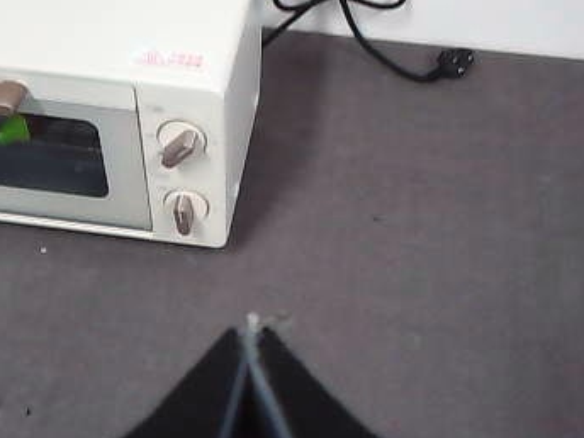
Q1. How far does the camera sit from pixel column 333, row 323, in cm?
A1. 64.8 cm

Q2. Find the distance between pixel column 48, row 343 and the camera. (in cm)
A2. 61.0 cm

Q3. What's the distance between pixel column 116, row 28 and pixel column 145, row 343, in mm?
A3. 251 mm

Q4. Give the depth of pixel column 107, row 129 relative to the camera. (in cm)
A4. 56.0 cm

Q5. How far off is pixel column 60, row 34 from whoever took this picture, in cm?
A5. 54.7 cm

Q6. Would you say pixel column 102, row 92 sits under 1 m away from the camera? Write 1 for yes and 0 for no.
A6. 1

